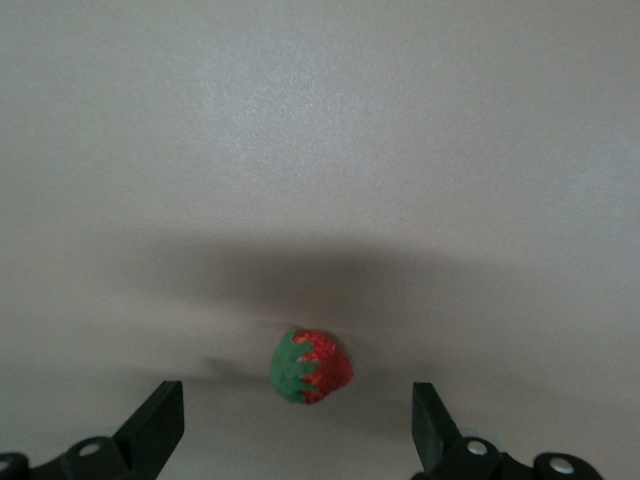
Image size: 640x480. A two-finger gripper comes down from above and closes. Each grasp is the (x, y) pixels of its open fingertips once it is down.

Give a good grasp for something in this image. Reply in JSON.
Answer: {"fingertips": [[303, 308], [318, 408]]}

